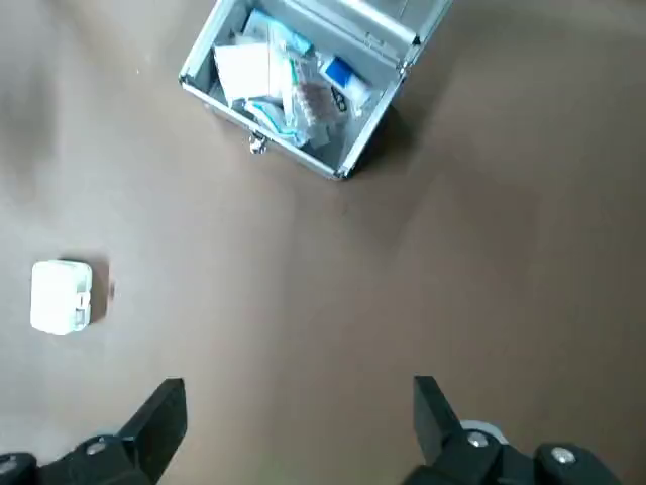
nearer to lens (the surface at (243,45) / the surface at (1,270)): the surface at (243,45)
farther from camera (the surface at (225,27) vs the surface at (92,192)): the surface at (92,192)
distance between the surface at (92,192) and the surface at (530,338): 74.9 cm
depth to the surface at (530,338): 64.1 cm
line length the surface at (225,27) to the surface at (301,384): 54.5 cm
